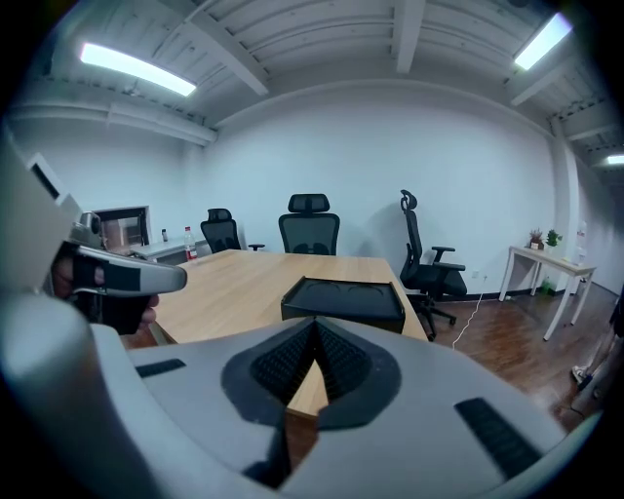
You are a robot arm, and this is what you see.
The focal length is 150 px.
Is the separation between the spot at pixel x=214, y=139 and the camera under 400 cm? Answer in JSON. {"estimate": true}
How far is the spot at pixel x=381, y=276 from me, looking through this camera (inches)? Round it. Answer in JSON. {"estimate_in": 23}
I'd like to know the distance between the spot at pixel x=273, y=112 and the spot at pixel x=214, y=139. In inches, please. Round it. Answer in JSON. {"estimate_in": 50}
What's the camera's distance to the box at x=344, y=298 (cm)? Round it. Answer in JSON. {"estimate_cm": 31}
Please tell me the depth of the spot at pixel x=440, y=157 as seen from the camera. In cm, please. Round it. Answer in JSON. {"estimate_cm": 114}
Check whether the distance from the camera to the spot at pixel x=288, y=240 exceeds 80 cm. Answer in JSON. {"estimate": true}
